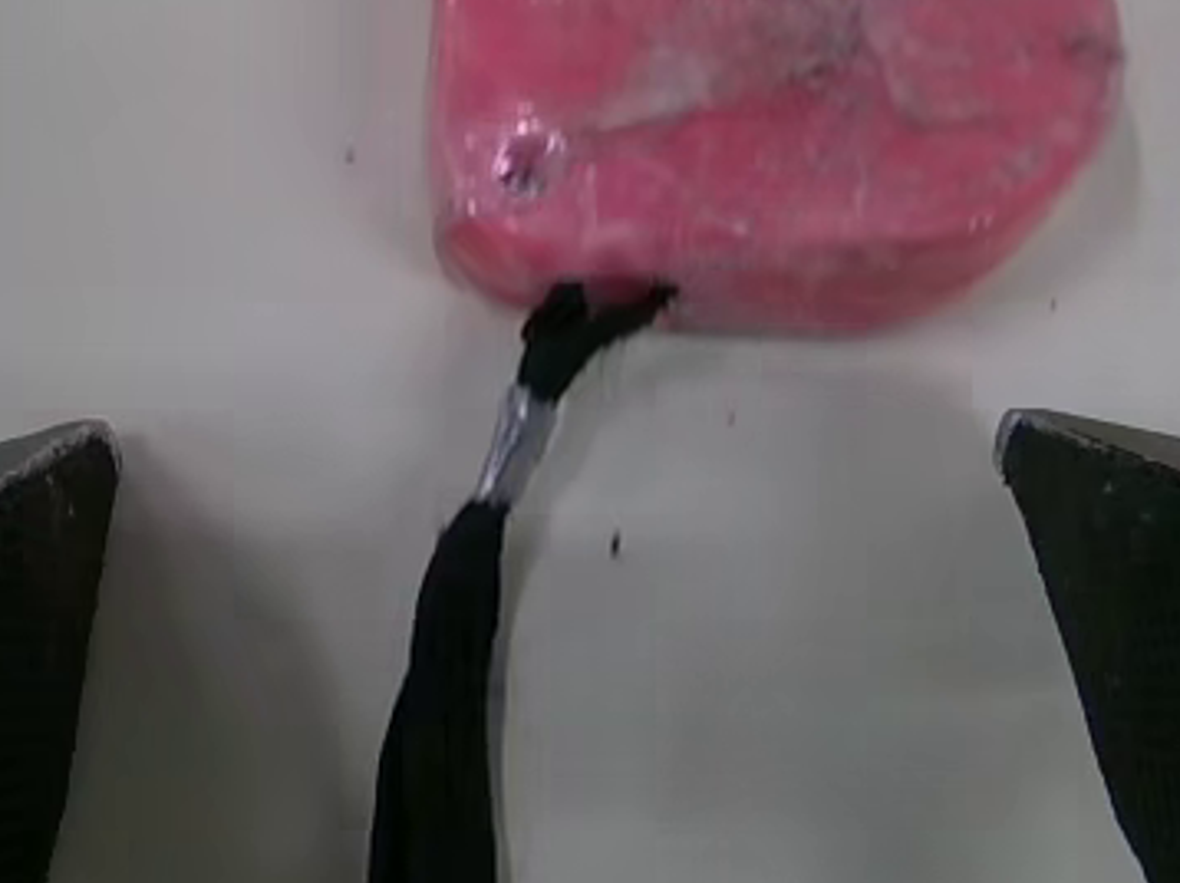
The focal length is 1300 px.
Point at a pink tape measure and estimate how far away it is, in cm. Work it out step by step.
Position in the image: (763, 24)
Edges: (433, 29), (1119, 29)
Size in pixels = 1119 - 433 = 686 px
True size ≈ 5.7 cm
Depth = focal length · true size / size in pixels = 1300 · 5.7 / 686 = 10.8 cm
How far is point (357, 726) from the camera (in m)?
0.095
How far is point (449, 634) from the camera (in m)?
0.098
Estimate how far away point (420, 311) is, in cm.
10.8
